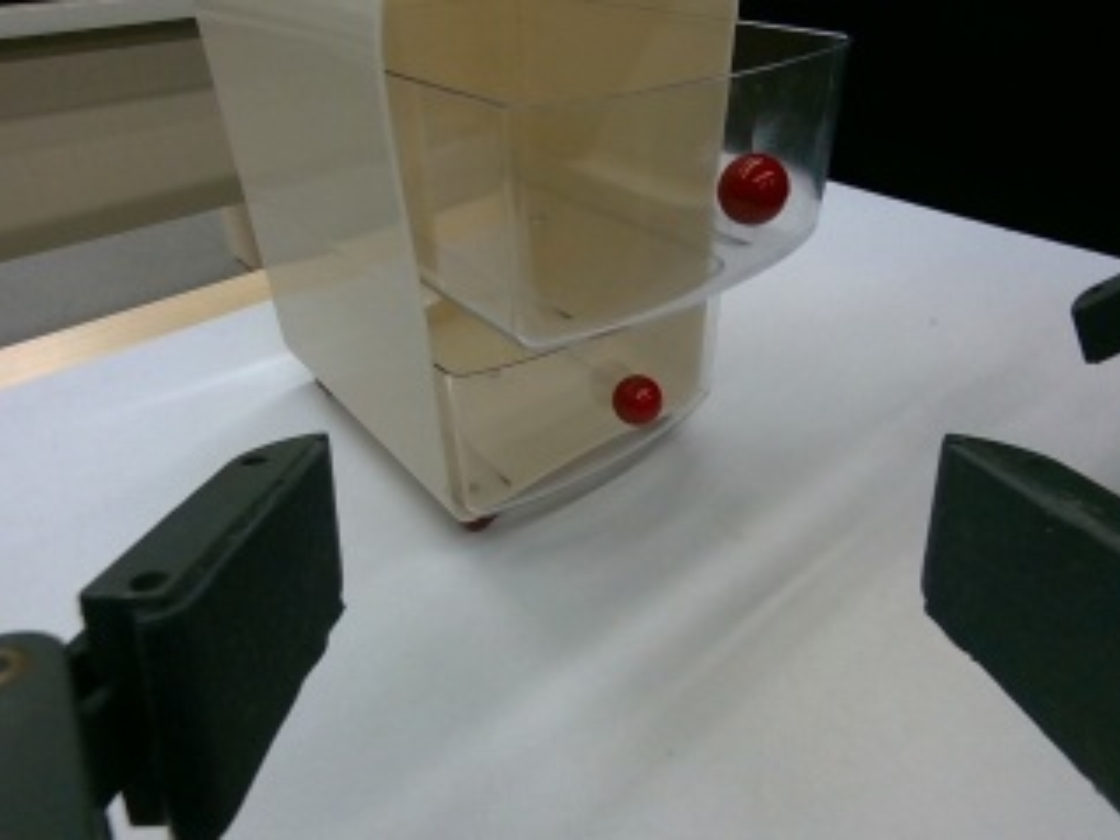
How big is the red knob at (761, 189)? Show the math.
True size ≈ 1.7 cm
Opposite edges: (719, 189), (789, 189)
Size in the image = 789 − 719 = 70 px
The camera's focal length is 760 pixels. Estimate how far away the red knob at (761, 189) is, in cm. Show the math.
Depth = focal length × true size / size in the image = 760 × 1.7 / 70 = 18.5 cm
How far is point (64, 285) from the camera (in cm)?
140.6
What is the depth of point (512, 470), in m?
0.260
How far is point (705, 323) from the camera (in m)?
0.297
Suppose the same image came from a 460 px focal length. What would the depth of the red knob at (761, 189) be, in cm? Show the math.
Depth = focal length × true size / size in the image = 460 × 1.7 / 70 = 11.2 cm
